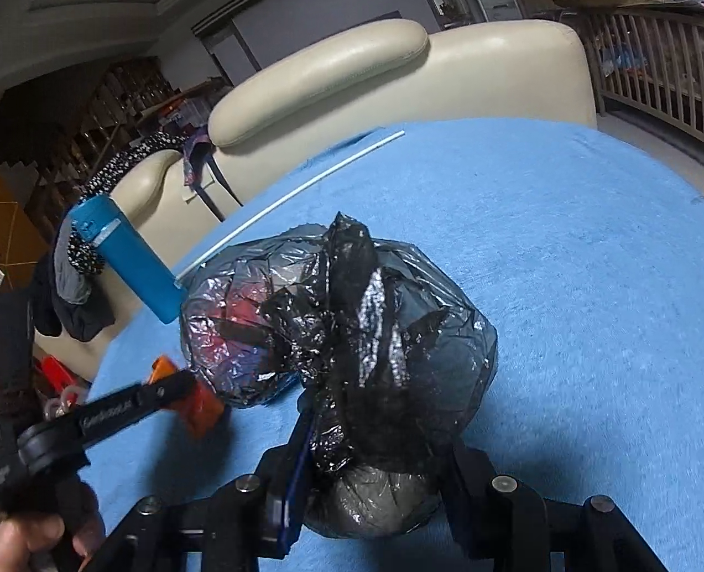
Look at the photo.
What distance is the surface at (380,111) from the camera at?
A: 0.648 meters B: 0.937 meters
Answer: A
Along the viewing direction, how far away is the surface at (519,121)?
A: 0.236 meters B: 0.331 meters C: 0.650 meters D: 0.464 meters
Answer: D
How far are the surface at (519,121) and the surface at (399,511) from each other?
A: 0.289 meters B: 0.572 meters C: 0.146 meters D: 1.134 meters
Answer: B
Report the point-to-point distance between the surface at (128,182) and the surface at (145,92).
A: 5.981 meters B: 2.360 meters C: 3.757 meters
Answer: C
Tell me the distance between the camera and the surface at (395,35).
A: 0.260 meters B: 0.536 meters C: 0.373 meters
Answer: B
